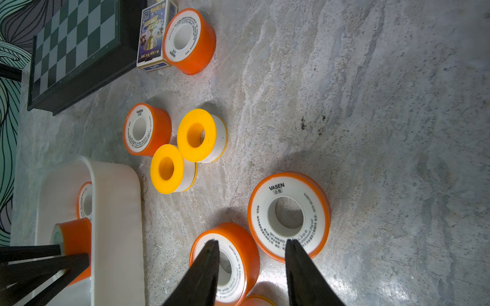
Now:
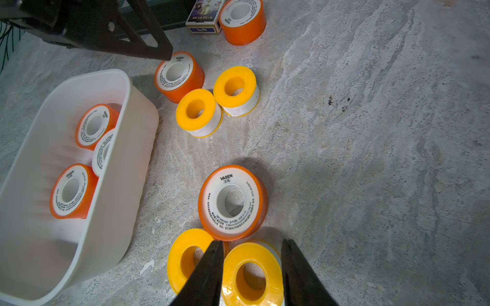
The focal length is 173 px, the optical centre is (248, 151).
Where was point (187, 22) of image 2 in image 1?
[137, 63]
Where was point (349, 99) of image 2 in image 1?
[324, 118]
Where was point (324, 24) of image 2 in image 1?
[280, 20]
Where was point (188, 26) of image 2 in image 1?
[140, 67]
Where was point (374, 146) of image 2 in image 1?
[363, 175]
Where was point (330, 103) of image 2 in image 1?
[303, 127]
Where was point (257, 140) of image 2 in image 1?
[235, 187]
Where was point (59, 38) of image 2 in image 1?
moved
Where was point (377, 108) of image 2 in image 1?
[360, 123]
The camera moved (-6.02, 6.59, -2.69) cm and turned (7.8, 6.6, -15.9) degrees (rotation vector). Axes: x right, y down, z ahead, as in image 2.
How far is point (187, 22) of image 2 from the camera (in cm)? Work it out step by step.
In image 1: (137, 63)
Lens distortion: small, but non-square pixels can throw off triangulation
Estimated depth ≈ 28.6 cm
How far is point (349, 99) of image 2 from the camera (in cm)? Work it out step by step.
In image 1: (324, 118)
Lens distortion: small
With the camera's turn undone = (324, 118) rotated by (-7.8, -6.6, 15.9) degrees = (304, 161)
Parallax in y = 161 − 99 = 62 px
Pixels from centre = 161 − 151 = 10 px
Depth = (focal length × move down − pixels from centre × move ahead) ÷ parallax = (173 × 6.59 − 10 × (-2.69)) ÷ 62 = (1140.07 − (-26.9)) ÷ 62 = 1166.97 ÷ 62 = 18.8 cm
